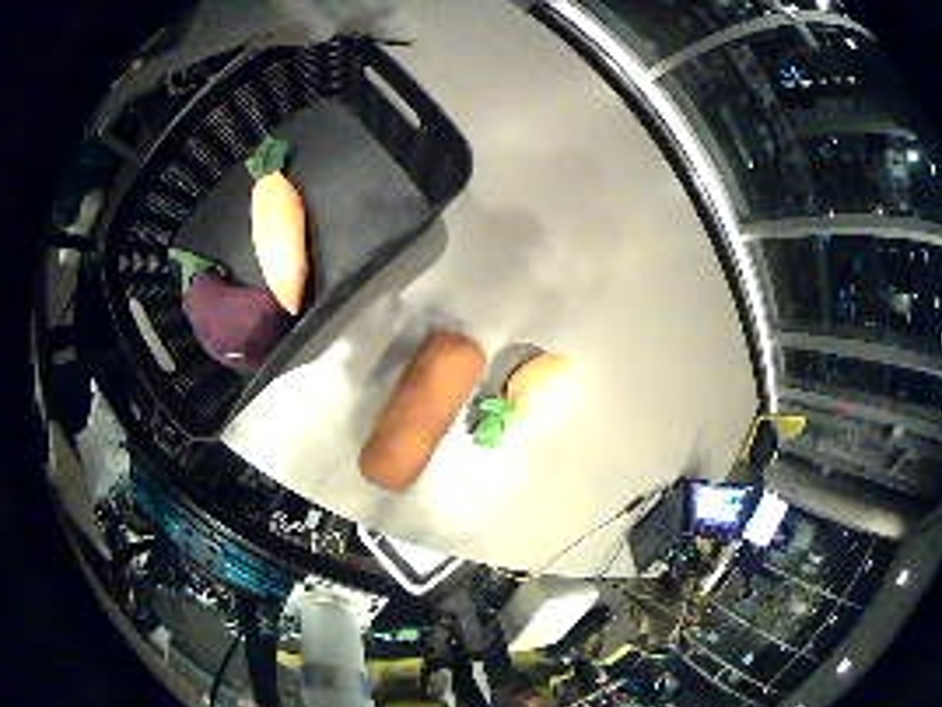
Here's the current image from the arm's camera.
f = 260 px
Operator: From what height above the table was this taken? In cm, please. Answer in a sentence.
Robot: It's 34.8 cm up.
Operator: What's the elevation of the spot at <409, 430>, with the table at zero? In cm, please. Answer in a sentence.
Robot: Its height is 7.7 cm.
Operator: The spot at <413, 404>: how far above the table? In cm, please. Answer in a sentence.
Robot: It's 7.2 cm up.
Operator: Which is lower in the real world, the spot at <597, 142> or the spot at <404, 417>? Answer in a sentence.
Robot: The spot at <597, 142> is lower.
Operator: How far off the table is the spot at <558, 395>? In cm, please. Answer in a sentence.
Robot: Its height is 8.4 cm.
